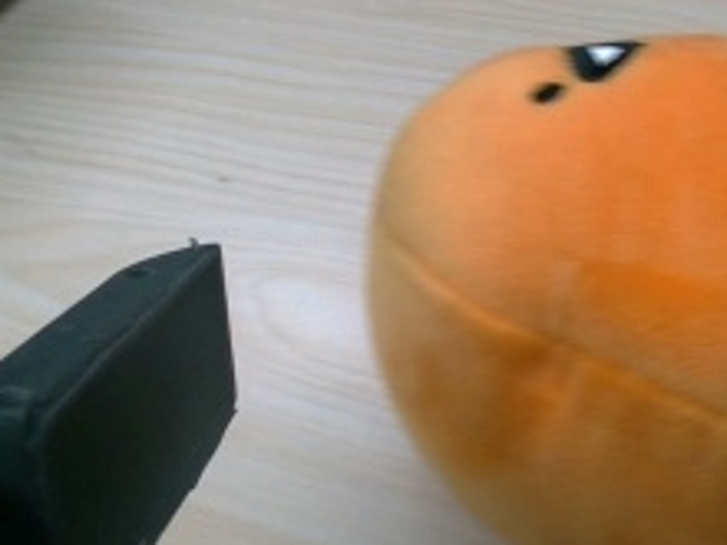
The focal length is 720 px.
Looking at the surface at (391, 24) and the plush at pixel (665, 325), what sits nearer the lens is the plush at pixel (665, 325).
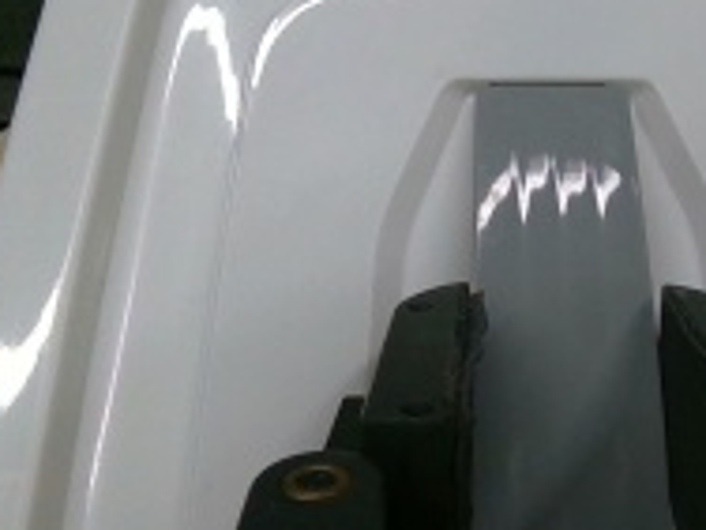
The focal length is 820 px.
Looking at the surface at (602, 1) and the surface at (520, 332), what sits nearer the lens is the surface at (520, 332).
